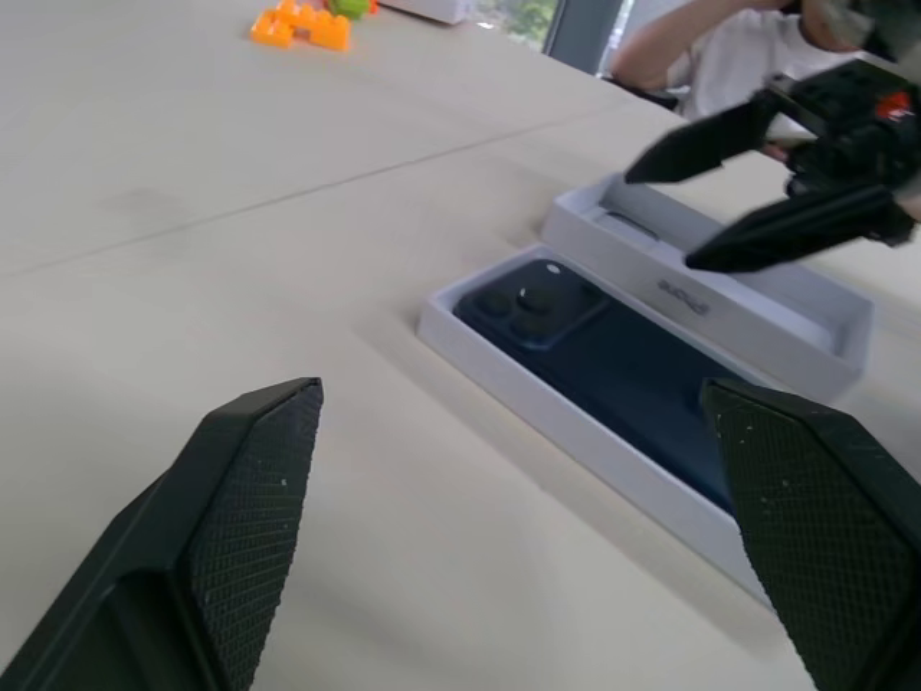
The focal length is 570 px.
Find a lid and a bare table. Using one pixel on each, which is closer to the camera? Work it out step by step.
Lid: at (785, 308), depth ≈ 31.5 cm
Bare table: at (174, 216), depth ≈ 25.5 cm
Depths: 25.5 < 31.5
Closer to the camera: bare table
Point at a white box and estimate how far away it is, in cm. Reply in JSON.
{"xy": [497, 367], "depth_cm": 20.9}
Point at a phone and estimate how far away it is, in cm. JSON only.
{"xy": [612, 367], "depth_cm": 21.9}
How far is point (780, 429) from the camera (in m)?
0.078
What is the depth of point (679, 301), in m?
0.285
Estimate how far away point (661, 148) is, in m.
0.291
